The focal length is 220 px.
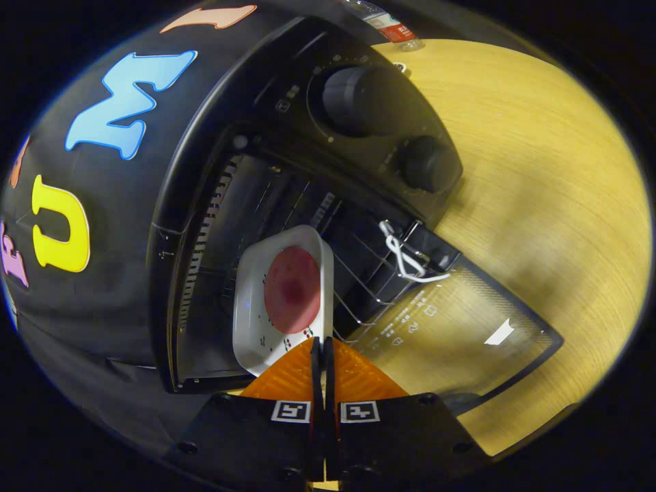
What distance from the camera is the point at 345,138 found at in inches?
3.38

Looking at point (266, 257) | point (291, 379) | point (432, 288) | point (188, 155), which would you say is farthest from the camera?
point (266, 257)

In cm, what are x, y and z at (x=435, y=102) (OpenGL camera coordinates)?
(13.5, 20.8, -19.0)

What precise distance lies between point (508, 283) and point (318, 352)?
0.138 meters

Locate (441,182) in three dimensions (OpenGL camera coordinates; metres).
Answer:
(0.066, 0.043, -0.110)

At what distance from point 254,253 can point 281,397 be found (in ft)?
0.530

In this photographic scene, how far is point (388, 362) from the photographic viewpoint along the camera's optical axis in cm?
16.3

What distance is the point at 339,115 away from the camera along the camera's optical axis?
0.243 feet

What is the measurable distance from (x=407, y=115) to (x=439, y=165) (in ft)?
0.118

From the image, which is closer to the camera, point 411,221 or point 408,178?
point 408,178

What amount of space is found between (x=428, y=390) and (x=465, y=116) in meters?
0.302

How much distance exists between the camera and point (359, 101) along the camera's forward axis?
6.8cm

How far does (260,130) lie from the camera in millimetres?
69

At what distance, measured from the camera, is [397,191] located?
0.121 m

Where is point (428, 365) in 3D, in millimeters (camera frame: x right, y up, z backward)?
(78, -107, -134)

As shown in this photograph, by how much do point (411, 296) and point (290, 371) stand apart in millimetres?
120

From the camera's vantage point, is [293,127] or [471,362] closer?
[293,127]

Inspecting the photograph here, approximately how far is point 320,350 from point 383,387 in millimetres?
52

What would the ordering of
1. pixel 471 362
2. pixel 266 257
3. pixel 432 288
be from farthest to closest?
pixel 266 257 → pixel 432 288 → pixel 471 362

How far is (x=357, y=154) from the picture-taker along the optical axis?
0.093 meters

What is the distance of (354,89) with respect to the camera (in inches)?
2.51

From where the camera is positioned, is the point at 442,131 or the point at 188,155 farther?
the point at 442,131

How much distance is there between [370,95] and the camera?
0.227 ft
